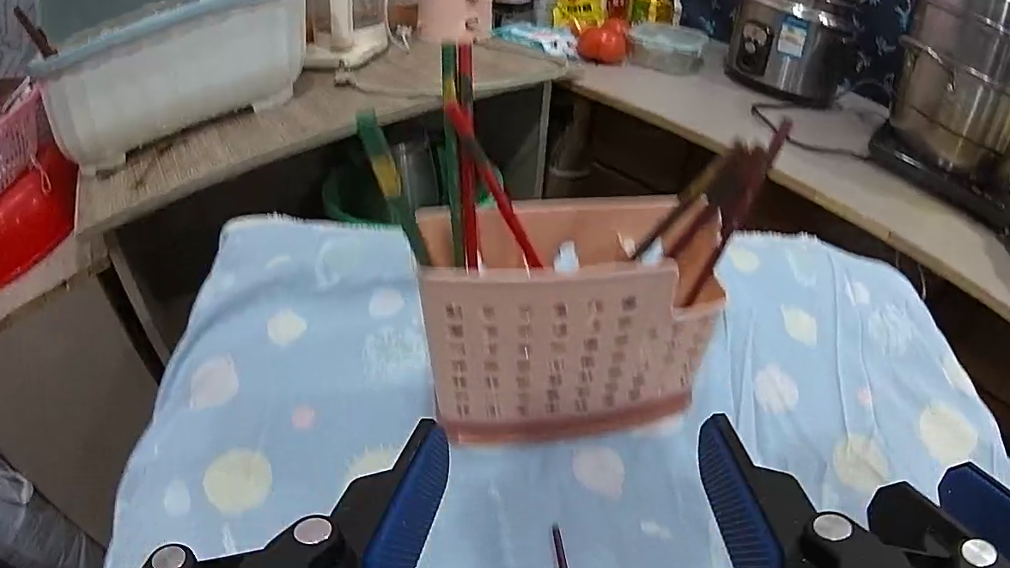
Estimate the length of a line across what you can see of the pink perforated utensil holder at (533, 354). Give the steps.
Real span ≈ 17.5 cm
Edge pixels: (425, 329), (722, 307)
Apparent span = √((722 − 425)² + (329 − 307)²) = 298 px
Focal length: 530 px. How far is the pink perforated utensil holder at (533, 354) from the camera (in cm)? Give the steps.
Distance from the camera = focal length × real span / apparent span = 530 × 17.5 / 298 = 31.1 cm
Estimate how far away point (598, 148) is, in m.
1.049
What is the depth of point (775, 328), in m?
0.444
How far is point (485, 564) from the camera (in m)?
0.276
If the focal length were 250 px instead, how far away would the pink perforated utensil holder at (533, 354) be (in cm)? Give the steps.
Distance from the camera = focal length × real span / apparent span = 250 × 17.5 / 298 = 14.7 cm
